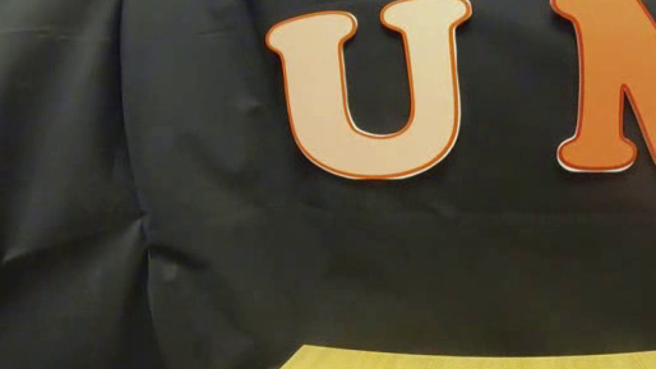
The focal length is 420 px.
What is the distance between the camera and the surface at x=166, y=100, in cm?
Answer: 60.9 cm, roughly.
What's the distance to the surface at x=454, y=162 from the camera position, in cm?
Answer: 54.8 cm, roughly.
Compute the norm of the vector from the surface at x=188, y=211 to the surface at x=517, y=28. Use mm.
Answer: ~575 mm
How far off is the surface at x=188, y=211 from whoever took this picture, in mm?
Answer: It's 631 mm away.
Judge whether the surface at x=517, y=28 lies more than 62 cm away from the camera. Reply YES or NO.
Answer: NO
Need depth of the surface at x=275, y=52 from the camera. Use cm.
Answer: 64.0 cm from the camera.
